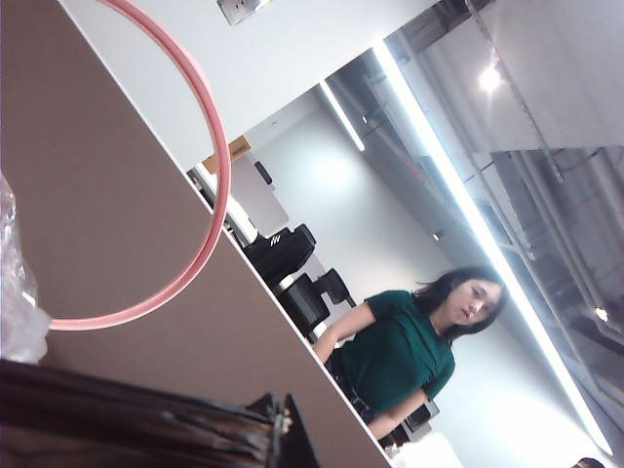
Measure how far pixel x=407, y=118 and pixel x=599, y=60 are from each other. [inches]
108.4 inches.
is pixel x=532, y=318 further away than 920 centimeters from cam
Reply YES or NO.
NO.
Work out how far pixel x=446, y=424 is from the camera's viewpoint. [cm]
463.7 centimeters.
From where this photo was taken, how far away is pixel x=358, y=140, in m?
6.151 meters.
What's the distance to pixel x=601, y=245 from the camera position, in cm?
424.1 centimeters.
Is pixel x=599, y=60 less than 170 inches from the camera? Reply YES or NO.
YES.
